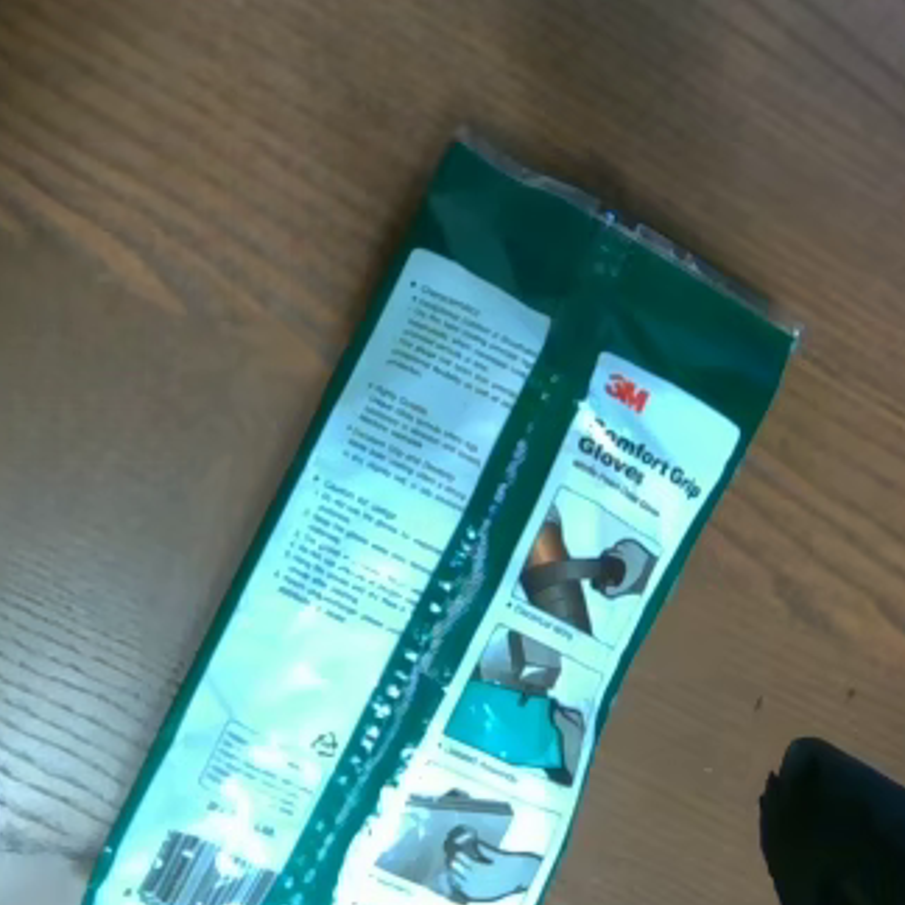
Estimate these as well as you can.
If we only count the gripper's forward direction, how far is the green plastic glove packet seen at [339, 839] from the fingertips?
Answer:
About 13.1 cm
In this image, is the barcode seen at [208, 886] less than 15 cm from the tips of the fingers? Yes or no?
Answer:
No
